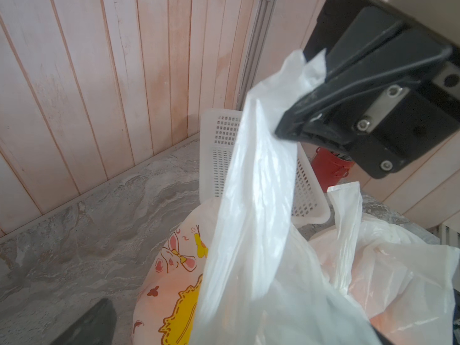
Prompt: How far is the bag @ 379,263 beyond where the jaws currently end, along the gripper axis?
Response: 19.1cm

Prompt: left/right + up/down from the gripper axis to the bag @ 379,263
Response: 26.1cm right, 17.3cm down

